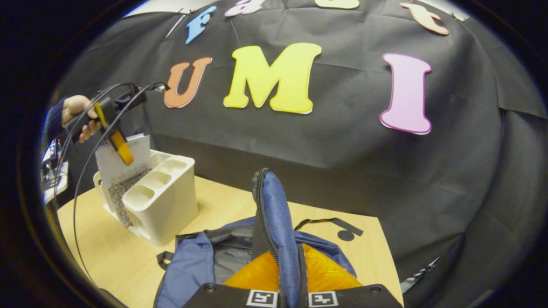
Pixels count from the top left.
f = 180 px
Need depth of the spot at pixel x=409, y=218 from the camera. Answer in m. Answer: 0.422
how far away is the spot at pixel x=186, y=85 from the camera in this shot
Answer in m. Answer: 0.714
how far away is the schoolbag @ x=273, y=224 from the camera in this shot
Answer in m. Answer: 0.122
